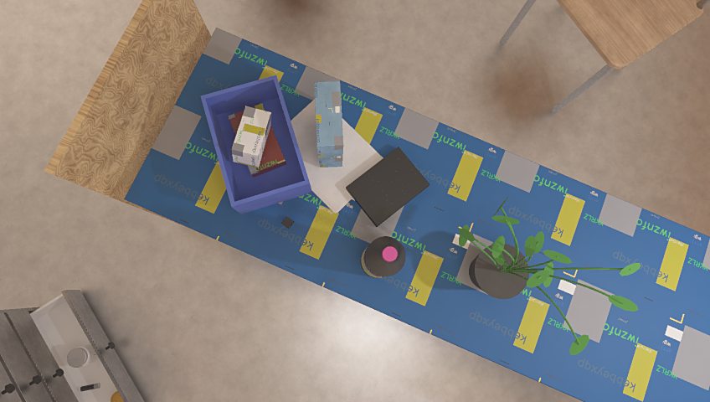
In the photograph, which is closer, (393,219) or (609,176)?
(393,219)

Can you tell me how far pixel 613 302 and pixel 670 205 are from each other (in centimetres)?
142.4

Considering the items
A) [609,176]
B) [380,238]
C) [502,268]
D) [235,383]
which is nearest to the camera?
[380,238]

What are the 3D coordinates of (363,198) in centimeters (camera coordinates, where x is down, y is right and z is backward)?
(-0.6, 2.4, -126.3)

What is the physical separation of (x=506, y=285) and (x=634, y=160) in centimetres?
125.8

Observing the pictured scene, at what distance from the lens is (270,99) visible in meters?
1.32

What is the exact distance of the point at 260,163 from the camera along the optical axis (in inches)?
49.33

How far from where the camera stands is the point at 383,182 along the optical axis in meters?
1.27

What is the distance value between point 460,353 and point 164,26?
1518 mm

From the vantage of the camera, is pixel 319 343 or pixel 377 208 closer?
pixel 377 208

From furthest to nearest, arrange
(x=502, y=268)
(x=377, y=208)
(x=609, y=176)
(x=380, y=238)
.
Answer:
(x=609, y=176) → (x=377, y=208) → (x=502, y=268) → (x=380, y=238)

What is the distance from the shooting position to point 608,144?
6.624ft

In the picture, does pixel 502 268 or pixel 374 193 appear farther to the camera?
pixel 374 193

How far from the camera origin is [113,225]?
73.69 inches

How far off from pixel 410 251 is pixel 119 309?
1.23 meters

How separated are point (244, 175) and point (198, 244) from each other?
2.349ft

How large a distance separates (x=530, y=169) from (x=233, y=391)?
1336 millimetres

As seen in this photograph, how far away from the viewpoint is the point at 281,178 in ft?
4.22

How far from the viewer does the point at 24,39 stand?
1.99 metres

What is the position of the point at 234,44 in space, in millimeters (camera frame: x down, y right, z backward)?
(-450, -346, -1352)

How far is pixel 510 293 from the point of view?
44.82 inches

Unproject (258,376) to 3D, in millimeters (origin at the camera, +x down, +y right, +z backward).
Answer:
(671, -370, -1795)

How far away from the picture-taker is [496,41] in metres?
2.08
